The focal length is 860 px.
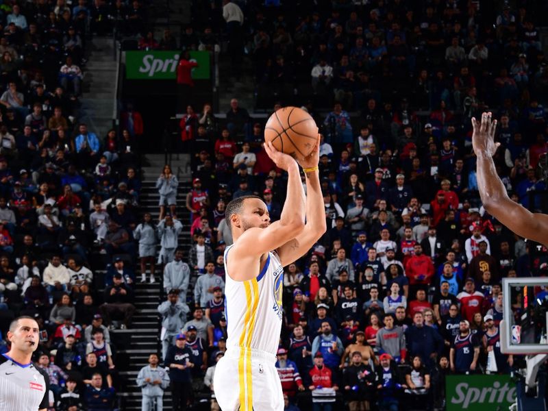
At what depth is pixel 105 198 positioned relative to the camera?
819 inches

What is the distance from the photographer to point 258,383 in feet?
19.2

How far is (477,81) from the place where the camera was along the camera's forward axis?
25.0 m

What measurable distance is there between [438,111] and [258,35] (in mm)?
5999

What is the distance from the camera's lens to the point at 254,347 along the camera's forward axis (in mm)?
6000

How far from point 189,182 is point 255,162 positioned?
2267 millimetres

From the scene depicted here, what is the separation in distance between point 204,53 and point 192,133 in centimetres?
378

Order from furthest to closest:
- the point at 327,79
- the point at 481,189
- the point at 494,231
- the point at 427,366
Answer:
the point at 327,79, the point at 494,231, the point at 427,366, the point at 481,189

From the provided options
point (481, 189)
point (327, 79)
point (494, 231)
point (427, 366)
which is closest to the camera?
point (481, 189)

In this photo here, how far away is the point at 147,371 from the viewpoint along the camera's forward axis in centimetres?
1628

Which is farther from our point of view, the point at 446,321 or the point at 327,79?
the point at 327,79

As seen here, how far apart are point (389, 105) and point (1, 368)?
16.6 metres

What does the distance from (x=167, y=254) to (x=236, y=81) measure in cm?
845

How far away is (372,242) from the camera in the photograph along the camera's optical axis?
18.9m

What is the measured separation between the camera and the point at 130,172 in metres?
21.1

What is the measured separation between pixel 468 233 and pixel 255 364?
1393 centimetres

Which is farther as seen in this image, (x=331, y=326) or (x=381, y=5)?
(x=381, y=5)

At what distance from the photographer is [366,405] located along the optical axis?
15555 millimetres

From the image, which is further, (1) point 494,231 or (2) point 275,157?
(1) point 494,231

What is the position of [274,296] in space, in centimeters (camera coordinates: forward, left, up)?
(611, 0, -65)

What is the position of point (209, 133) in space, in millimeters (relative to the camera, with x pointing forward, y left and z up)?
(22297, 1674, 1869)

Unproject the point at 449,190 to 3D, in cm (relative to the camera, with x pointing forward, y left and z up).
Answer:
(2019, -411, 36)

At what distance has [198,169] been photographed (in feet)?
70.2
